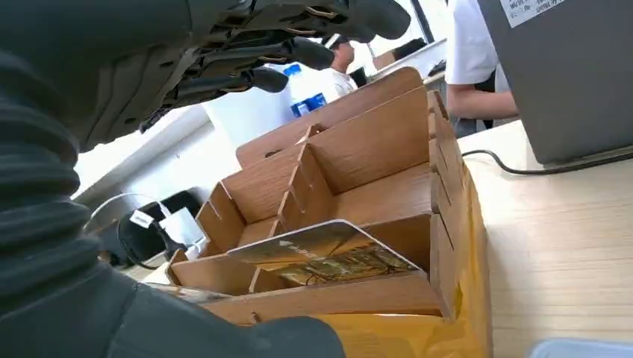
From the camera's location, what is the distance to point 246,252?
12.1cm

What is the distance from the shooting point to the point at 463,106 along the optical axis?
771mm

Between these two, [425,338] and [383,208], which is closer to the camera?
[425,338]

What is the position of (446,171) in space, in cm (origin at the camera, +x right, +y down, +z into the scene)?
(7.1, -0.5, 17.6)

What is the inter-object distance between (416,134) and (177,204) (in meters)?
0.71

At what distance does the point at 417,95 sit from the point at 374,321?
150 mm

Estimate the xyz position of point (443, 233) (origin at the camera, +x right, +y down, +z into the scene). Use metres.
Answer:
(0.054, 0.022, 0.136)

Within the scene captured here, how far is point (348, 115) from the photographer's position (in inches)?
10.37

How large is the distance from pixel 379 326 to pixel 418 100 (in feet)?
0.49

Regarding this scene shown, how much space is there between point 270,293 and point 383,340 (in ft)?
0.19

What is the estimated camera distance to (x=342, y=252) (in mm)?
116

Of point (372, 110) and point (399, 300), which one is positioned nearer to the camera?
point (399, 300)

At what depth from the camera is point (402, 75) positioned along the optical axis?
235mm

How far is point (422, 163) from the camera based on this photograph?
23.9 centimetres

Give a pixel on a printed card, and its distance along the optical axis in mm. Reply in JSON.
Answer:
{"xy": [320, 250], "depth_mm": 116}

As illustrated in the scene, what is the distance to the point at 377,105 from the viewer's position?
25.0 centimetres

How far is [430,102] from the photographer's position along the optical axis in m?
0.20
